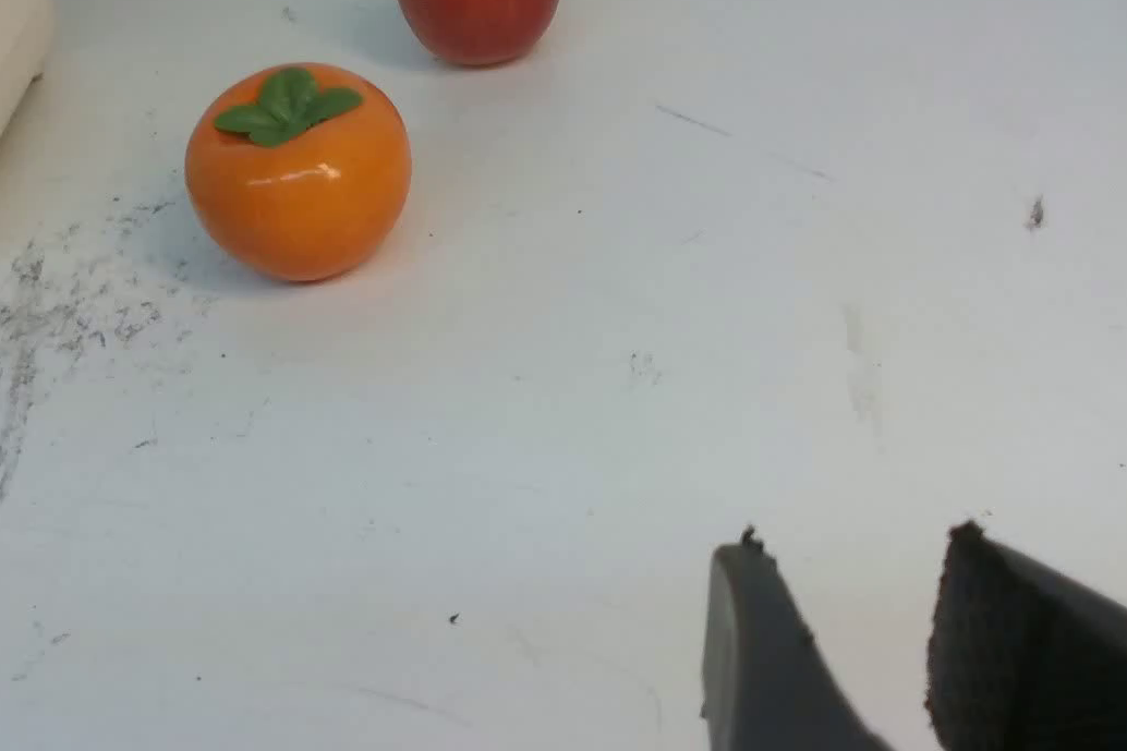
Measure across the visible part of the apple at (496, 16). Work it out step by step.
Actual size ~ 6.9 cm
Endpoints: (406, 16), (553, 16)
Size in pixels = 553 - 406 = 147 px
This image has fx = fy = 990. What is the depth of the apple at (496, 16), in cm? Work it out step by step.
Depth = focal length * actual size / size in pixels = 990 * 6.9 / 147 = 46.5 cm
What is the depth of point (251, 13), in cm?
57.3
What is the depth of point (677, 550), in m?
0.264
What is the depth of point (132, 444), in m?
0.324
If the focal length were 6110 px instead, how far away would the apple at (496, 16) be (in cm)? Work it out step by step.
Depth = focal length * actual size / size in pixels = 6110 * 6.9 / 147 = 286.8 cm
